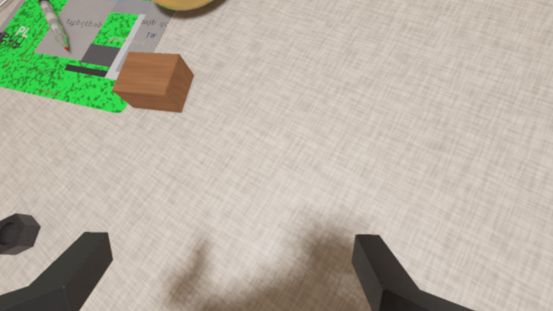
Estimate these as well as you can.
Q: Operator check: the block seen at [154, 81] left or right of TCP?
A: left
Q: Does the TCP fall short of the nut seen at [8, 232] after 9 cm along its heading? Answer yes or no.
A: yes
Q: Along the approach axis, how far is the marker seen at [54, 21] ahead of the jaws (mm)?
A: 311 mm
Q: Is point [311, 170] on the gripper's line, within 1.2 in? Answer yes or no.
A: no
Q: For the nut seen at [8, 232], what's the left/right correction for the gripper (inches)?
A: left 9.0 in
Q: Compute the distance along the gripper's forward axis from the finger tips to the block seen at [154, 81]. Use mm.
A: 179 mm
